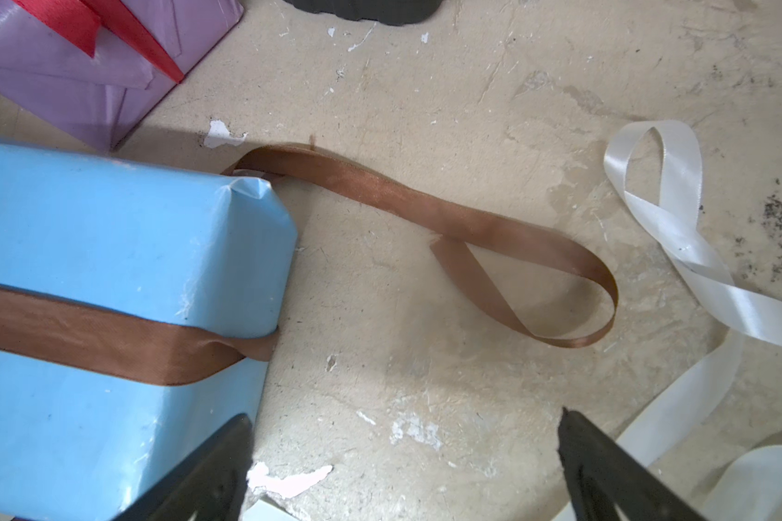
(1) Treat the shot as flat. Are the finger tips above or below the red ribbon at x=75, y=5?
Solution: below
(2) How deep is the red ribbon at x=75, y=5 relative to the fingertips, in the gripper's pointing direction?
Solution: 0.136 m
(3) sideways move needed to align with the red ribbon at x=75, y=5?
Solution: left: 0.174 m
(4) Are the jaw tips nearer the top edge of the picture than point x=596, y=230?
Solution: no
